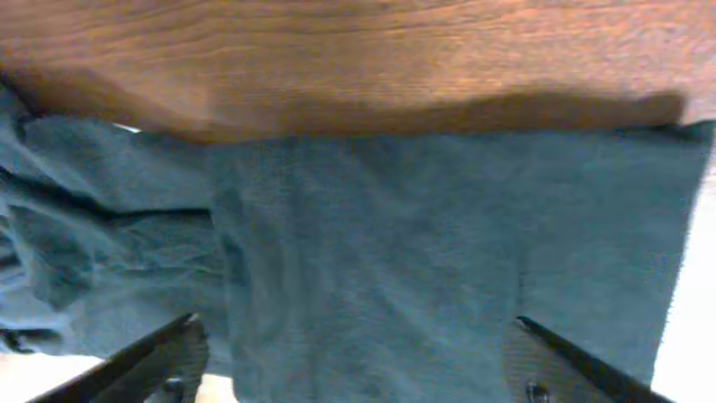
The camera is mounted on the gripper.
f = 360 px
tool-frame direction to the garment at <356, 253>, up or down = down
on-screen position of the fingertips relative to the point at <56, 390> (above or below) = above
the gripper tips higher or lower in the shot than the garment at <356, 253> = lower
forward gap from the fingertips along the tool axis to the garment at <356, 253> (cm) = 10
